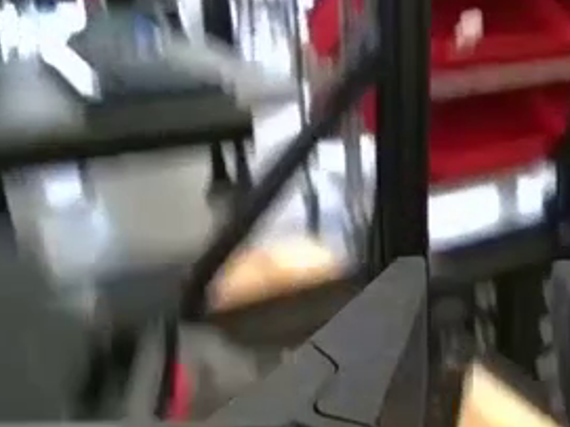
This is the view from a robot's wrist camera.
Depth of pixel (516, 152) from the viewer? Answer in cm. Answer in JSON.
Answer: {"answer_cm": 207.2}
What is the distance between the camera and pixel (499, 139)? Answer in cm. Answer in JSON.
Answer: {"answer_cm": 207.4}
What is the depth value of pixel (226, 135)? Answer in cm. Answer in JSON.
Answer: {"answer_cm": 77.4}
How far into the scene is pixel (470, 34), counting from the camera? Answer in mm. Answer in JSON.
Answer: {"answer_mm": 1900}
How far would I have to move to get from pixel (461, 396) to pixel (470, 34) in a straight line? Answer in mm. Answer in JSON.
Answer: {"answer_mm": 1623}
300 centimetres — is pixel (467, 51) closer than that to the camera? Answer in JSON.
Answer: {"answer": true}
